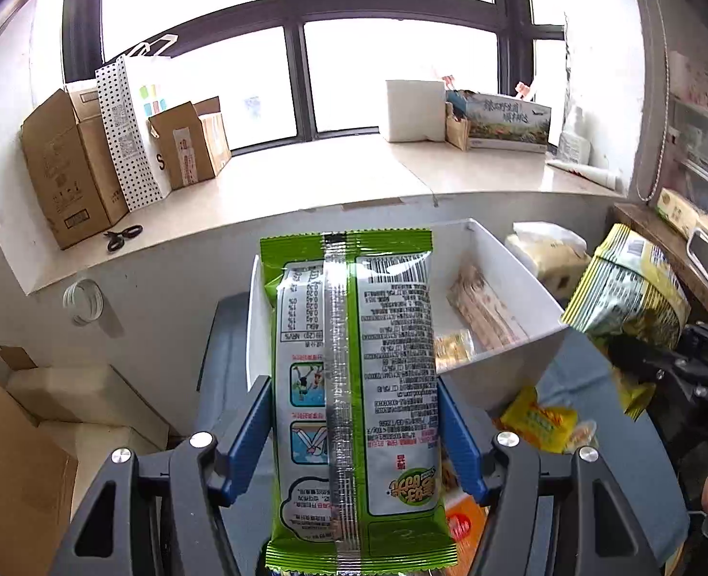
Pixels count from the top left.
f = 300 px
**Estimate depth: the spot at (375, 398). Give it in m.**
0.102 meters

**Guess how far the spot at (263, 63) is from the lens. Give it in m.**
0.680 meters

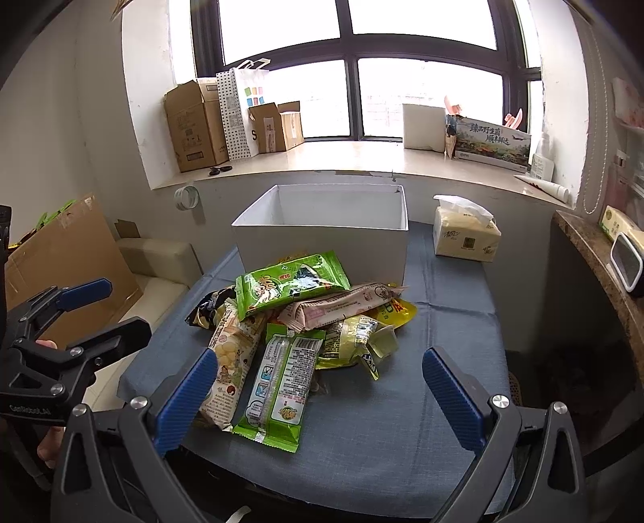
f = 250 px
**Estimate depth: the spot at (279, 246). Give it in m.**
0.397 meters

**Guess how far the spot at (409, 240) is from the lens. Give it in m.**
0.525 meters

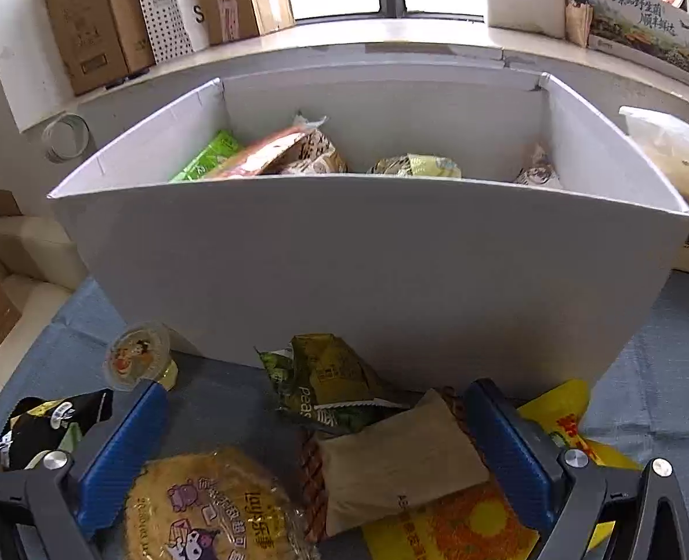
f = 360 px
**Estimate depth: the spot at (126, 51). Give it in m.**
0.527 meters

**Guess how far the spot at (163, 61) is from the lens. Give it in m.**
0.588 meters

